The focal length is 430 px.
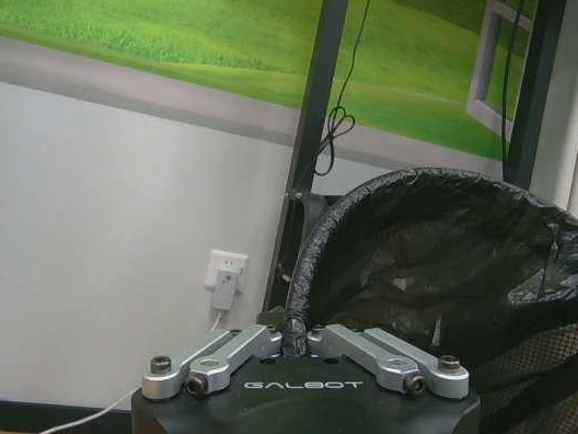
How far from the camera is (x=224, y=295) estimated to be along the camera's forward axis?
0.915 meters

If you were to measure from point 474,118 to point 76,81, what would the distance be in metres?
0.930

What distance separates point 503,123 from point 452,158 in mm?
134

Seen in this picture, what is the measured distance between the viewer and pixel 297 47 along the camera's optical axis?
965 millimetres

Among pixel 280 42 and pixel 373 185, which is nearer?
pixel 373 185

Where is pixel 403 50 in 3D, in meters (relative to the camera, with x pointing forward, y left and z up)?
(1.037, -0.271, 0.394)

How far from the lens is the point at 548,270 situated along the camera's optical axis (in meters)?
0.259

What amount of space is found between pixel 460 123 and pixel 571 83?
10.06 inches

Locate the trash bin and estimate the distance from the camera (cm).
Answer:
[442, 281], 27.0 cm

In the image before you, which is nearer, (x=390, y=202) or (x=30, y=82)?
(x=390, y=202)

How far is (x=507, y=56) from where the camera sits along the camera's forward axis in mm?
1114

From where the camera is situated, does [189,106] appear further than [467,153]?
No

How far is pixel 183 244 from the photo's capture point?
3.024ft

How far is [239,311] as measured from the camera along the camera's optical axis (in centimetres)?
96.2

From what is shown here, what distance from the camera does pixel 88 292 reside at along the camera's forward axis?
2.867 ft

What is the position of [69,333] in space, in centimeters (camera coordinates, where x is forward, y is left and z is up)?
(86.9, 45.8, -24.3)

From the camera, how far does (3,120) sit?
81.2 cm

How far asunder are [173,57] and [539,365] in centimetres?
85.9
